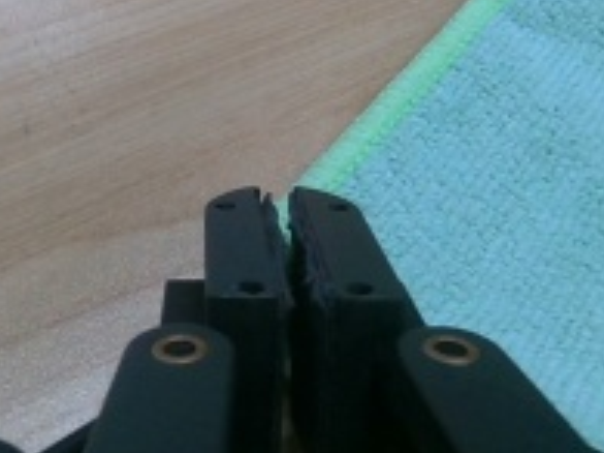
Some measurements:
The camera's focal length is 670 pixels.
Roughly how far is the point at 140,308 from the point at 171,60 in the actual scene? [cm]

5.5 centimetres

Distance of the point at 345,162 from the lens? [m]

0.119 metres

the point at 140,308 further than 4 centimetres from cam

Yep

